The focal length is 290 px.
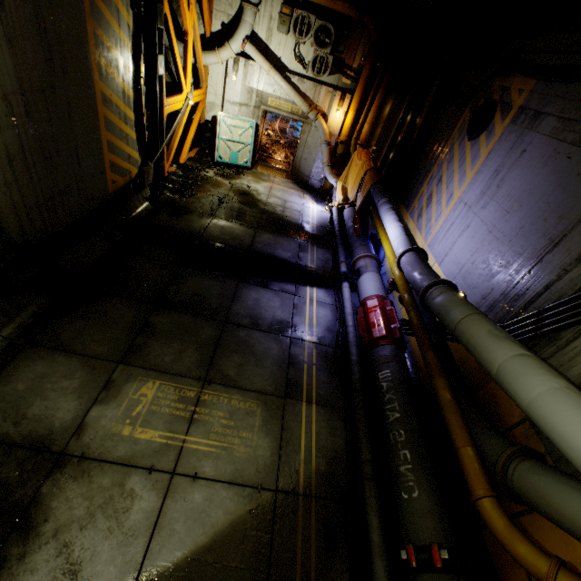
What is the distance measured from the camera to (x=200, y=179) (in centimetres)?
1163

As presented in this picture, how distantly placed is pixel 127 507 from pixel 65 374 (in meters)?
2.33

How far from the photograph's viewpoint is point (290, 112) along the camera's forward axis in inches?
512

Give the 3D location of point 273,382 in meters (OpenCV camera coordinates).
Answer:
(-0.32, 1.78, 5.60)

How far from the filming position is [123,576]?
128 inches

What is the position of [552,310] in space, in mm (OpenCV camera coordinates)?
(3583, 267, 3975)

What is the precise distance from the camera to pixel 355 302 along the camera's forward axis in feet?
27.0

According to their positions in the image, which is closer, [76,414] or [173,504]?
[173,504]

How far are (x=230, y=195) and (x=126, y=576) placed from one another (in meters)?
10.6

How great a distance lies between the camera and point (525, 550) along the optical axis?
2.76 metres

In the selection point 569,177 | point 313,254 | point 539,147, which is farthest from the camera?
point 313,254

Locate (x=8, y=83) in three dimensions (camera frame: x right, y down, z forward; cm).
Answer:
(-404, -297, 416)

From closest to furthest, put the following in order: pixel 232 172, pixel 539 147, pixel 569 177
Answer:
1. pixel 569 177
2. pixel 539 147
3. pixel 232 172

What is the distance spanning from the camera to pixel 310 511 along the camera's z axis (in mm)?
4188

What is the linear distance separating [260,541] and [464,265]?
5.92 m

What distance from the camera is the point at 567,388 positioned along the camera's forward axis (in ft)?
8.68

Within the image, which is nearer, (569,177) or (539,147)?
(569,177)

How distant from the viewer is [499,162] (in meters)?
5.73

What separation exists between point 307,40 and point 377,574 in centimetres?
1502

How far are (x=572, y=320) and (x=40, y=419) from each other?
23.9 feet

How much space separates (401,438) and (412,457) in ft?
0.97

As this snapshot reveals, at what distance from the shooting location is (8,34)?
4.00m
